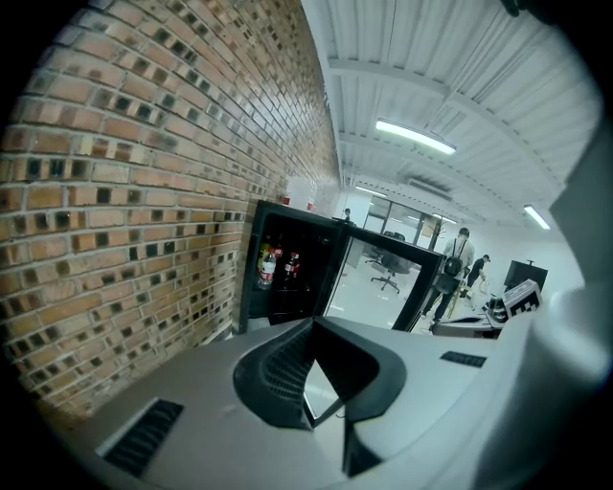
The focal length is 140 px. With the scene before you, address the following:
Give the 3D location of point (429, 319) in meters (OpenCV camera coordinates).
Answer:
(1.954, 1.314, 1.803)

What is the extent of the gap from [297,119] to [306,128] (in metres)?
0.24

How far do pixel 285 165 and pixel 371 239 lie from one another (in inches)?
36.98

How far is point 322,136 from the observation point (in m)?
1.62

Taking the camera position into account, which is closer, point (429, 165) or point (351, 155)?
point (429, 165)

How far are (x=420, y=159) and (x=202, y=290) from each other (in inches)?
154.43

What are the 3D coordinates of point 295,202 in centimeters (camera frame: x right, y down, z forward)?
(-11.9, -29.2, 110.9)

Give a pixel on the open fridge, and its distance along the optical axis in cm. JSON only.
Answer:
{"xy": [286, 278], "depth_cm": 74.2}

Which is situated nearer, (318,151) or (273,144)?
(273,144)

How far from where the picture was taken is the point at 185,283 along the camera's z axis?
52.0cm

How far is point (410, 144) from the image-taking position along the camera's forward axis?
2.21 m

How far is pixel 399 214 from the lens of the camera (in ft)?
16.03

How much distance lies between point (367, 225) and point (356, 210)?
0.68 meters

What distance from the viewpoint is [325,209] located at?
3.47 meters

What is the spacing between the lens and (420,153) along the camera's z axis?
2337mm

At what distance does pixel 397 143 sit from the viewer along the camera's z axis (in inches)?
93.30

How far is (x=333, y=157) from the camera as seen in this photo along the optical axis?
264.7 cm

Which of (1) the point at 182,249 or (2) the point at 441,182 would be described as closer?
(1) the point at 182,249
